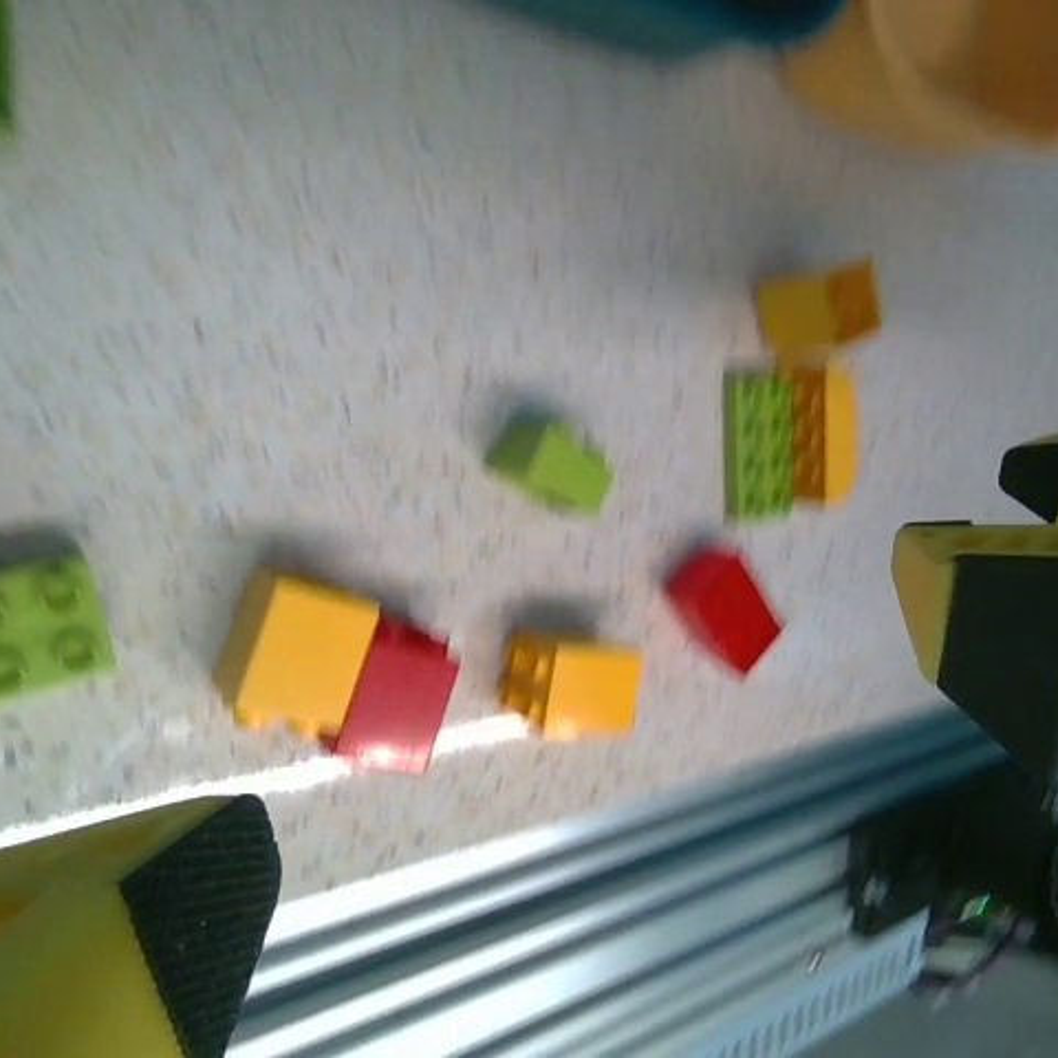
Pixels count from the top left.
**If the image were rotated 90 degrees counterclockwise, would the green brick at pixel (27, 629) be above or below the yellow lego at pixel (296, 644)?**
below

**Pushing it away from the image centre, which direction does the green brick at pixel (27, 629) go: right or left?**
left

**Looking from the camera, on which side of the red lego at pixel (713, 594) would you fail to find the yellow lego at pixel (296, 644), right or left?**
right

